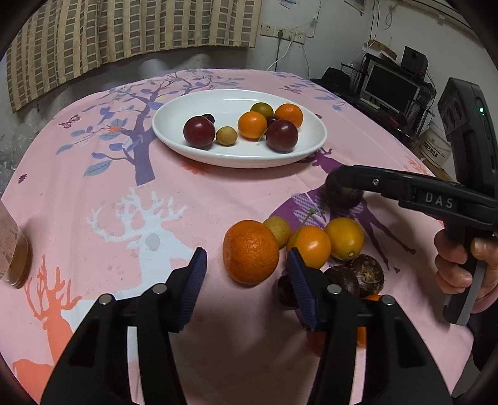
Check whether the large orange at (251, 255) measures more than 0.078 m from side to side. Return a boolean.
false
What's the z-distance of the small fruit at (346, 236) from the camera? Give it in m. Number only.
0.134
Find the distance between the white plate and the camera. Give it in m. Number only.
0.322
